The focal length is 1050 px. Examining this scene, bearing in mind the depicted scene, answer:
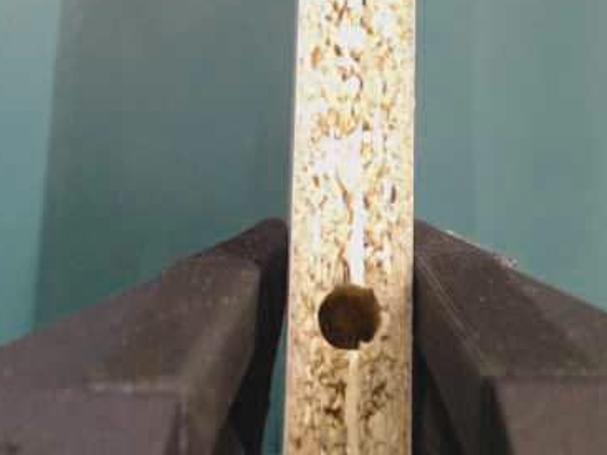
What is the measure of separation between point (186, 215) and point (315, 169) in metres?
0.052

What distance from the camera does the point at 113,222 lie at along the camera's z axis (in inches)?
6.91

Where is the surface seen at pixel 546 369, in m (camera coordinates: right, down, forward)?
(0.019, 0.011, 0.084)

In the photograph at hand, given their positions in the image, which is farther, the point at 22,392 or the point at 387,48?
the point at 387,48

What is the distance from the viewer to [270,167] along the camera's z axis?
178 millimetres

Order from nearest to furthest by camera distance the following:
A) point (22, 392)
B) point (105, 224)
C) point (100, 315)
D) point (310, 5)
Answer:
1. point (22, 392)
2. point (100, 315)
3. point (310, 5)
4. point (105, 224)

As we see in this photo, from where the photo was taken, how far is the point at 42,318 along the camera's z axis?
173 millimetres

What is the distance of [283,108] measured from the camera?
0.590 feet

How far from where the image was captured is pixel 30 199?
0.176 m

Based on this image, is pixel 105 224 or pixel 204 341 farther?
pixel 105 224

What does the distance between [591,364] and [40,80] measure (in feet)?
0.397

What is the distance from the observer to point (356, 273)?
0.126 metres

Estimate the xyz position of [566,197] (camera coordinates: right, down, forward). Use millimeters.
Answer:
(45, -5, 179)

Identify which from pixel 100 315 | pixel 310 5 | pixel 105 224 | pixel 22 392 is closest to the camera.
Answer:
pixel 22 392

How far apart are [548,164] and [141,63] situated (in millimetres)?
72

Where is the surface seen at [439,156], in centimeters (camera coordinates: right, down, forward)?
(2.3, -1.2, 17.9)

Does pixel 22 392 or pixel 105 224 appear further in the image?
pixel 105 224

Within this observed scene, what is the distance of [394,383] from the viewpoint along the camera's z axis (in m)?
0.124

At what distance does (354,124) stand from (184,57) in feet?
0.197

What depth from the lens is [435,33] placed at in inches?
7.20

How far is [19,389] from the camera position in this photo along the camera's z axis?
0.265 ft

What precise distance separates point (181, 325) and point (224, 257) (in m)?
0.027
